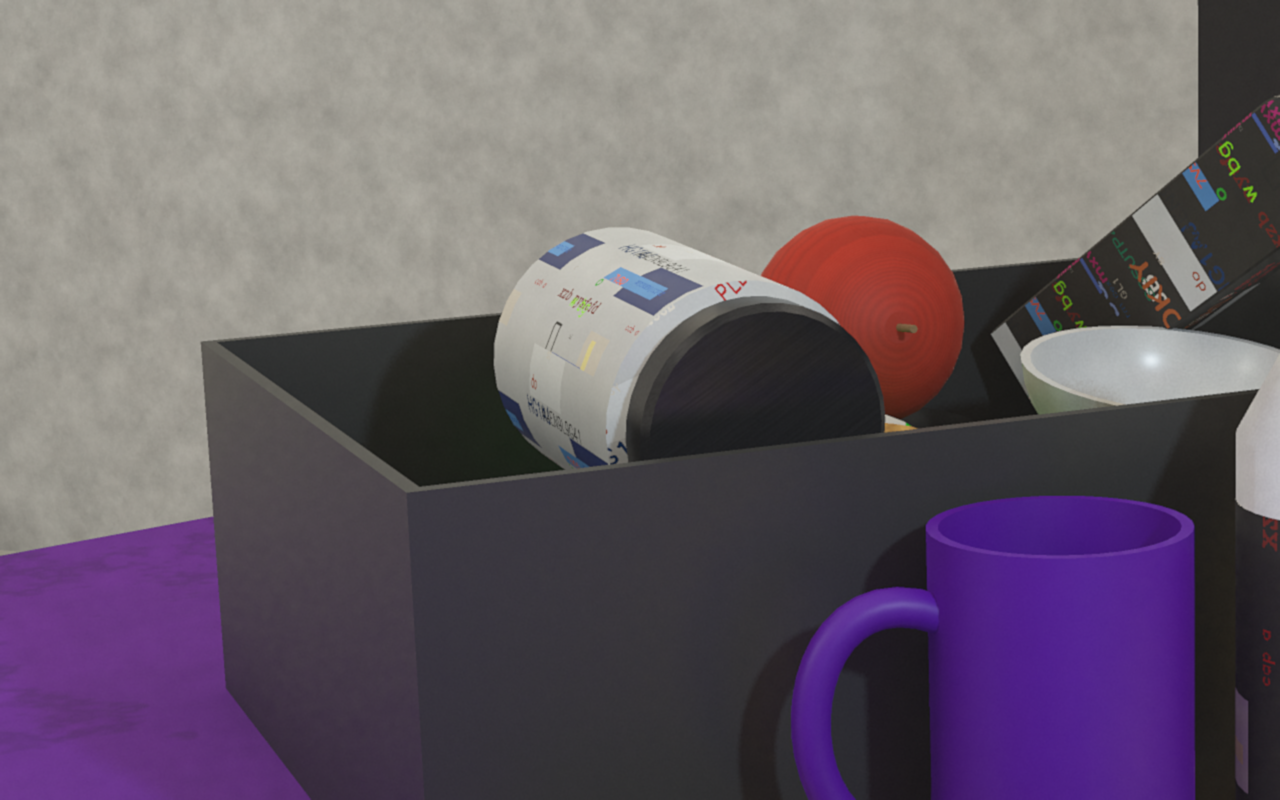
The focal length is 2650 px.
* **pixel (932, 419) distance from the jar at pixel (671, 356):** 24.0 cm
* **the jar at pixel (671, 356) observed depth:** 68.6 cm
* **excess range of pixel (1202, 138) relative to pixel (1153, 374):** 65.3 cm
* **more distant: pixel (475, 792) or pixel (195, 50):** Pixel (195, 50)
